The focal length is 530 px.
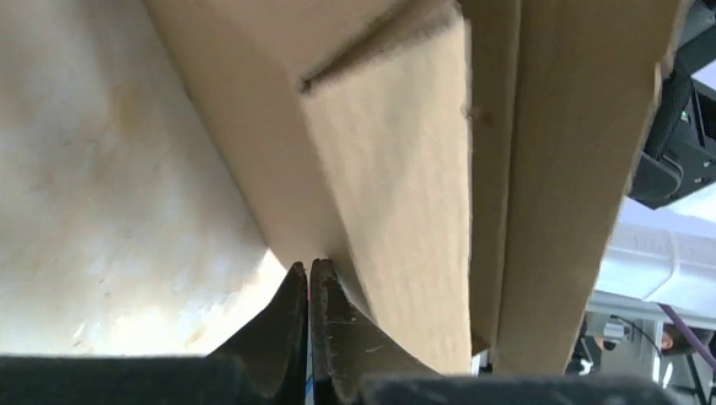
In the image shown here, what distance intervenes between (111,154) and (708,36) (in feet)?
0.940

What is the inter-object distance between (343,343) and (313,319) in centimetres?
1.6

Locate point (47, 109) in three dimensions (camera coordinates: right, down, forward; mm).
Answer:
(-93, -28, 150)

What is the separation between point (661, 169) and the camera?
32.3 centimetres

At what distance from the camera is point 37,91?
146mm

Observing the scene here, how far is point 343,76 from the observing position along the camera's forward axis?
86mm

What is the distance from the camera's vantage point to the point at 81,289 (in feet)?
0.556

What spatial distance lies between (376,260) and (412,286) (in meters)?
0.017

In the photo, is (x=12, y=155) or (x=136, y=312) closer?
(x=12, y=155)

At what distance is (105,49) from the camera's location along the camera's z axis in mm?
170

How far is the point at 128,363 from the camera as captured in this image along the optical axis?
1.28 inches

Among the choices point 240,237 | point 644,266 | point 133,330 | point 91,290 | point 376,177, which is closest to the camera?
point 376,177

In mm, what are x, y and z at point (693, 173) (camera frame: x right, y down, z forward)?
(202, -18, 338)

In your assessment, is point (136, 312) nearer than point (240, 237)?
Yes

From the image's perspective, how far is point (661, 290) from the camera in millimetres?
467

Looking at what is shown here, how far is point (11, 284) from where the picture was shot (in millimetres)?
143

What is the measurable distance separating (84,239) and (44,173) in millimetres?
28

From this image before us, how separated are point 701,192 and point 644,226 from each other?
144mm

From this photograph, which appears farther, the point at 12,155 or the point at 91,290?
the point at 91,290

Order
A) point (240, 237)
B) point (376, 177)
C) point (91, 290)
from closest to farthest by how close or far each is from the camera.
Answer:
point (376, 177) < point (91, 290) < point (240, 237)

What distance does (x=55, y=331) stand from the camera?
16.1cm

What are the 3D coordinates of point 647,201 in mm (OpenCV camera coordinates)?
(185, 0, 357)

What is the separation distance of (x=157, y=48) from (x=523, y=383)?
0.196 metres
